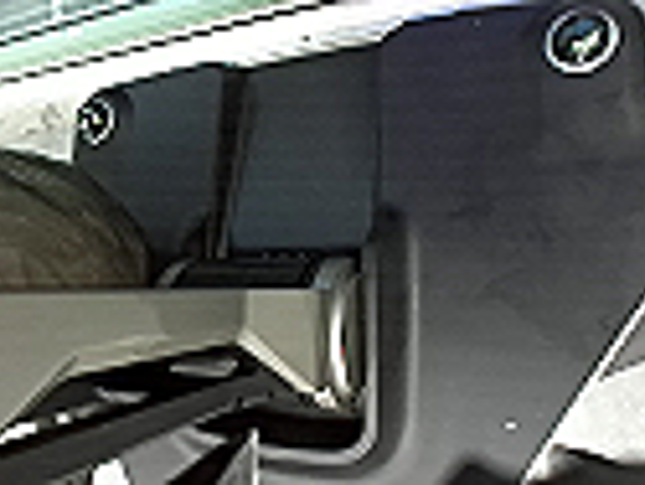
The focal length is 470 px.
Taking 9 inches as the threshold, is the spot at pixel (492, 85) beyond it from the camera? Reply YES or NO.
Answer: YES.
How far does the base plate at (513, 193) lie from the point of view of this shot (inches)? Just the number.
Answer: 15.8
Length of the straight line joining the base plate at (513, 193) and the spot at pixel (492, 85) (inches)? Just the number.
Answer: 3.9
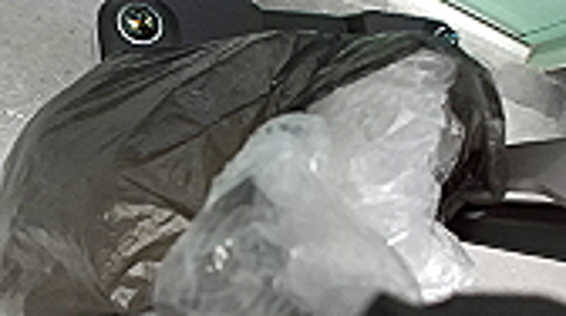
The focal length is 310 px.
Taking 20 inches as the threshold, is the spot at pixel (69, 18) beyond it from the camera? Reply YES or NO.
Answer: YES.
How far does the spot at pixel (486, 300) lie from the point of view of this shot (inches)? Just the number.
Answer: 2.5
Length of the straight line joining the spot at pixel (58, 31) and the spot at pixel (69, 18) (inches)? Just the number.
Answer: 1.3
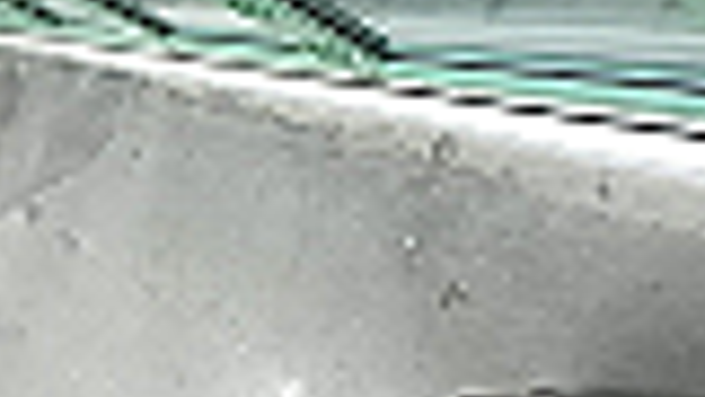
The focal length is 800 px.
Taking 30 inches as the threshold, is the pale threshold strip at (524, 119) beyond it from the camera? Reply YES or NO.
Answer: YES.
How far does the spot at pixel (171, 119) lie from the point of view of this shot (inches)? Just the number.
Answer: 88.4
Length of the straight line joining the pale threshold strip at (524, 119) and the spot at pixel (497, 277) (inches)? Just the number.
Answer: 11.0
